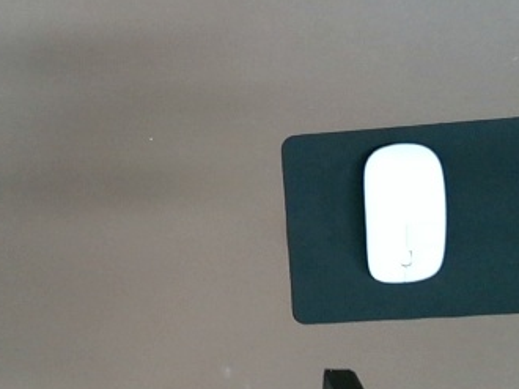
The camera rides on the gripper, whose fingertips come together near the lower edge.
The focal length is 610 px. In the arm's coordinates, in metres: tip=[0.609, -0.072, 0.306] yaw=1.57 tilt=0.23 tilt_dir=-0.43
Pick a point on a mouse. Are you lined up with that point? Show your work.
Mouse: pixel (404, 177)
Where the gripper would land: (209, 112)
Offset right in the picture ≈ 0.144 m
Offset up in the picture ≈ -0.046 m
Picture right, in the arm's axes = (cos(yaw), sin(yaw)) = (cos(1.57), sin(1.57)) = (0.001, 1.000)
Picture up, in the arm's axes = (-sin(yaw), cos(yaw)) = (-1.000, 0.001)
Move = offset right × picture right + offset up × picture up = 0.144 × (0.001, 1.000) + (-0.046) × (-1.000, 0.001) = (0.046, 0.144) m
Target = tip + move = (0.609, -0.072) + (0.046, 0.144) = (0.655, 0.072) m
Length of the move = √(0.046² + 0.144²) = 0.151 m
Lined up (within 0.02 m)? 0.151 ≥ 0.02, so no
